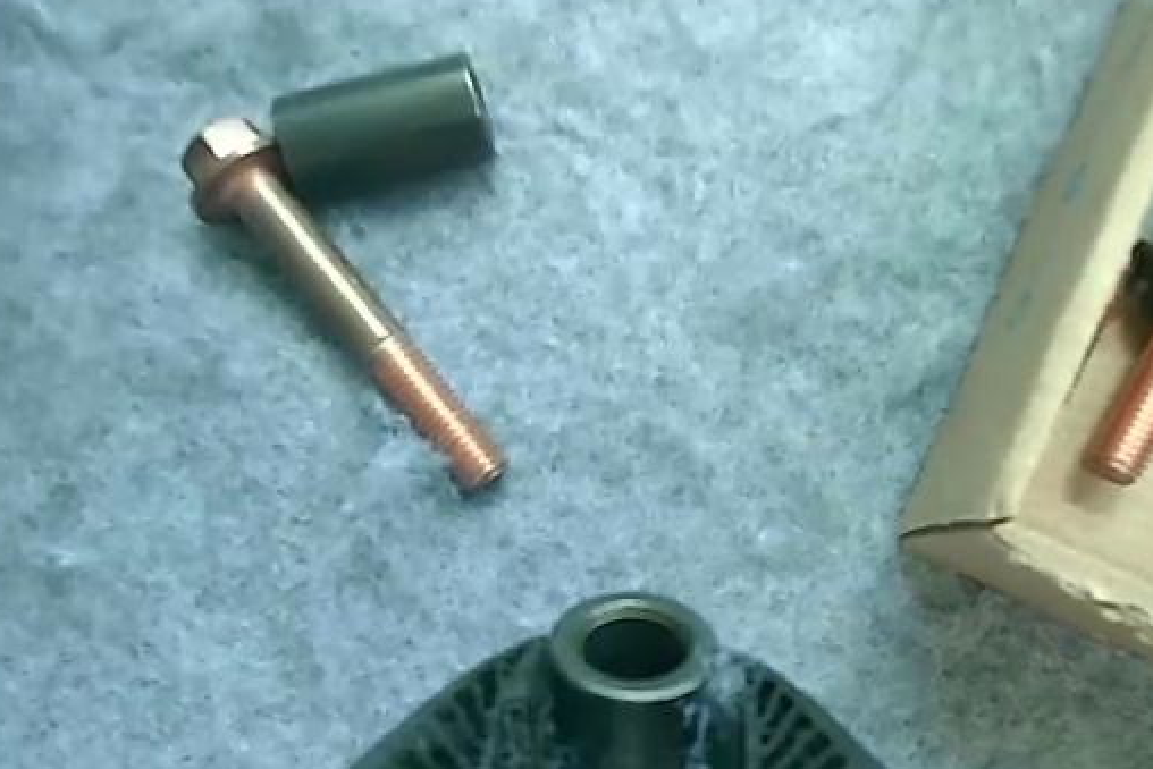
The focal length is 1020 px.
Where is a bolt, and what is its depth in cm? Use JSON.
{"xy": [232, 162], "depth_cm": 17.0}
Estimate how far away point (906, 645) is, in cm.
18.0
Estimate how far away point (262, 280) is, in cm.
18.3
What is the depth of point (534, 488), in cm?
18.1
